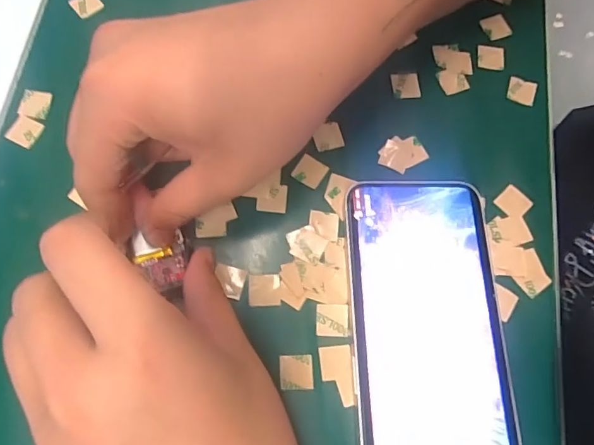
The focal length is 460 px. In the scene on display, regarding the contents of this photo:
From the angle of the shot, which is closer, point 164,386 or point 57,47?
point 164,386

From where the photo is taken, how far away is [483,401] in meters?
0.211

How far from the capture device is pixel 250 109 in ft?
0.528

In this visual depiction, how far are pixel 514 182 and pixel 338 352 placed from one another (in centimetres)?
13.3

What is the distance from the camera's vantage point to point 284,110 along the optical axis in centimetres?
16.5

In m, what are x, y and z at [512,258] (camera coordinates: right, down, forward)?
(0.110, 0.018, 0.239)

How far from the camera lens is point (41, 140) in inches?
9.31

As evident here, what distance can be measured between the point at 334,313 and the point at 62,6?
0.233 m

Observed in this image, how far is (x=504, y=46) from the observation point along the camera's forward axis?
276 millimetres

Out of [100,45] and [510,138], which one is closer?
[100,45]

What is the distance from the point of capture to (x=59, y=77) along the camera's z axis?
24.6 centimetres

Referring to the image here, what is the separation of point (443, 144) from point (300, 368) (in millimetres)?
142

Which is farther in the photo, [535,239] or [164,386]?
[535,239]

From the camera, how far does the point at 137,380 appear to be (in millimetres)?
133

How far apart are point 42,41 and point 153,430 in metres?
0.227

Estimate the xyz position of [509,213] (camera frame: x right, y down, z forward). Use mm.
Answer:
(112, -5, 247)

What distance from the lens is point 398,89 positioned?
261 mm

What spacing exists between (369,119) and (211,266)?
0.120m

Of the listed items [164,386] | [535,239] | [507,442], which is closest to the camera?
[164,386]

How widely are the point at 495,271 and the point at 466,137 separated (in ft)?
0.248

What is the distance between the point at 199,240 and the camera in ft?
0.750

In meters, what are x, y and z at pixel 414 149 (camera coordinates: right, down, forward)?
(0.064, -0.040, 0.251)

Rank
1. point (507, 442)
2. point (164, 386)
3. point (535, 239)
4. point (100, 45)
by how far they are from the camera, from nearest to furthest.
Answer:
point (164, 386) < point (100, 45) < point (507, 442) < point (535, 239)
